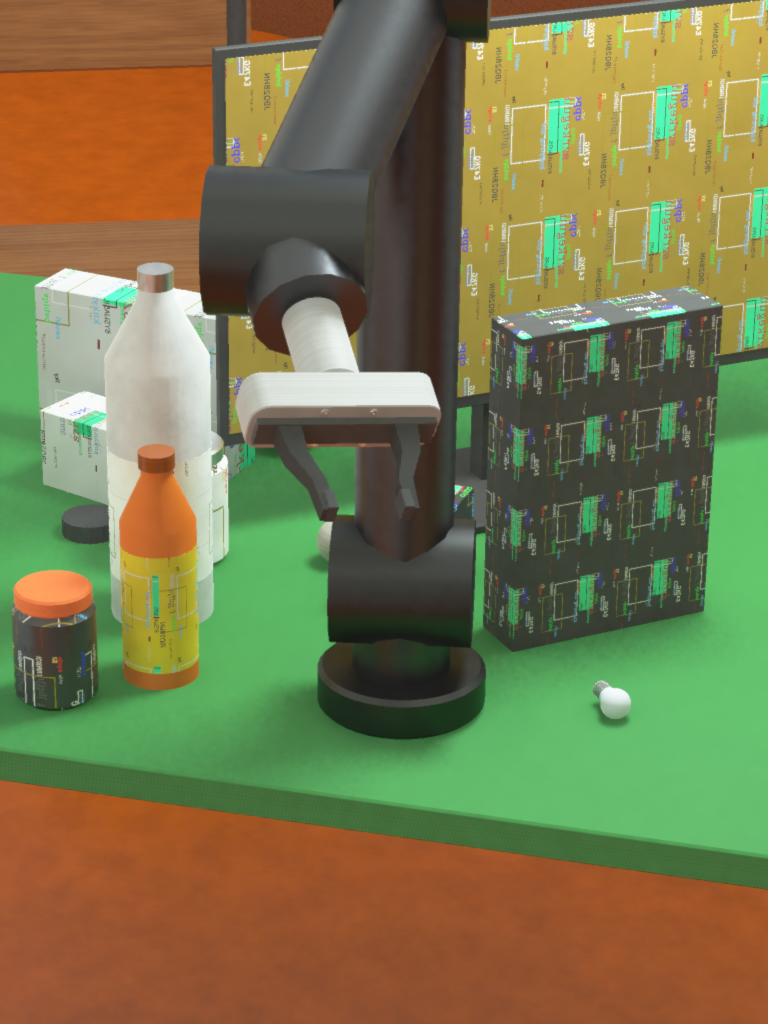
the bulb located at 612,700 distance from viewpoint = 7.7 feet
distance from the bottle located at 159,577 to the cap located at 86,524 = 1.0 feet
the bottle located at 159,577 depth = 7.7 feet
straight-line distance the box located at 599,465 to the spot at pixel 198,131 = 12.7 feet
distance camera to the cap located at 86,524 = 8.7 feet
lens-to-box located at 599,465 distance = 8.0 feet
